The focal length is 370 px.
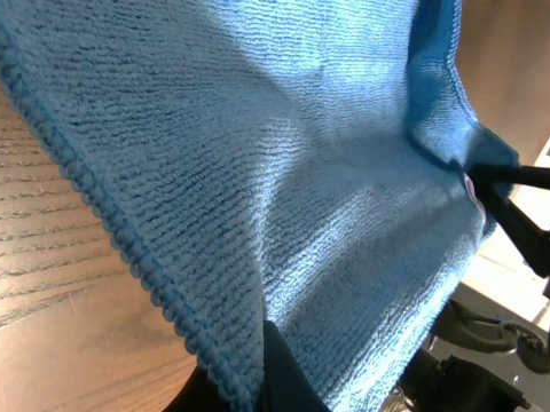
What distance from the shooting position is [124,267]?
16.4cm

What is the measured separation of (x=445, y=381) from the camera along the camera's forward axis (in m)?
0.434

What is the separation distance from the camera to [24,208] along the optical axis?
120 millimetres

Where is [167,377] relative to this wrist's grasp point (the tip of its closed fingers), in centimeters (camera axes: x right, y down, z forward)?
(-6.0, 7.5, 13.6)

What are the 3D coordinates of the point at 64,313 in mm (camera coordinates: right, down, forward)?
(-90, 46, 152)

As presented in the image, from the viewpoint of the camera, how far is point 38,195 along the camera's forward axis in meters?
0.122

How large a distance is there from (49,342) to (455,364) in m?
0.444

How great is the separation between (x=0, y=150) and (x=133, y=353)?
13.2 centimetres

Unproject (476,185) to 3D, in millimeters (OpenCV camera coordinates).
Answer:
(139, -14, 269)

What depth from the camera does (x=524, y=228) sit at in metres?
0.245

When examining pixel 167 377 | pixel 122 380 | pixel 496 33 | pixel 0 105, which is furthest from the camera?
pixel 496 33

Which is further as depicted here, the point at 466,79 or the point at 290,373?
the point at 466,79

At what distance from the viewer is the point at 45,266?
0.444 feet

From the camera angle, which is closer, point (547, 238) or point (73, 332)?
point (73, 332)

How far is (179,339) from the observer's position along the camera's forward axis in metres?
0.221

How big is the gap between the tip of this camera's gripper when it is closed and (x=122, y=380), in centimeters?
14.6

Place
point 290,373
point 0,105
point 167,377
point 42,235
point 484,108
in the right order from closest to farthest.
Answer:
1. point 290,373
2. point 0,105
3. point 42,235
4. point 167,377
5. point 484,108

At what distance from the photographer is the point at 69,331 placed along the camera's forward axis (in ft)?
0.520

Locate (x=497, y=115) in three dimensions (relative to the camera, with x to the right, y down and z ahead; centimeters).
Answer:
(26.9, -11.1, 47.2)

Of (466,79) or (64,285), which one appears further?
(466,79)

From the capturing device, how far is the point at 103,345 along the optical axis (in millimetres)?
178

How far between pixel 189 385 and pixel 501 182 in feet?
0.855

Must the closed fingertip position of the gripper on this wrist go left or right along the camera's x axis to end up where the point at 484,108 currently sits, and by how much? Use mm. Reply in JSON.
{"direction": "right", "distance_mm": 234}

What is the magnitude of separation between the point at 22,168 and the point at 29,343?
0.263 feet

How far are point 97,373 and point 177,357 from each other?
0.178 feet

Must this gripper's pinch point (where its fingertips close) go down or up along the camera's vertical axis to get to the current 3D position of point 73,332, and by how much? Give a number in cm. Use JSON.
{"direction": "down", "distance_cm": 2.3}

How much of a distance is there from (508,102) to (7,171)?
533 millimetres
